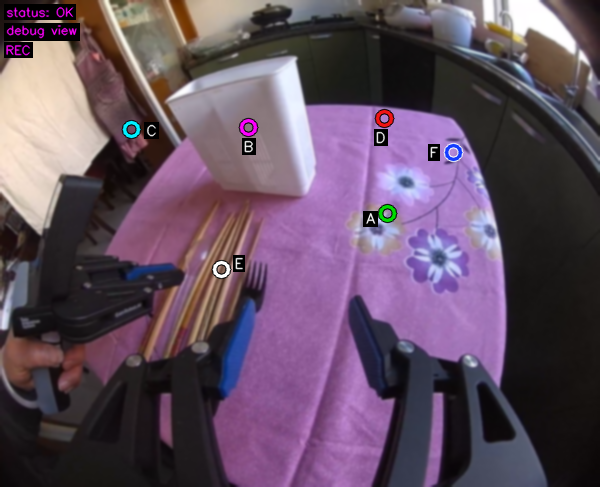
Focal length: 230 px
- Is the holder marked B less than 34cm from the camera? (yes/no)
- Yes.
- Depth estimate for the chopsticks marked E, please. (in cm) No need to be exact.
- Approximately 24cm.
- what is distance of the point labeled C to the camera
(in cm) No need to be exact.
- Approximately 92cm.
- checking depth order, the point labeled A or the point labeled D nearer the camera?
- The point labeled A.
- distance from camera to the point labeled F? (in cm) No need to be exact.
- Approximately 27cm.
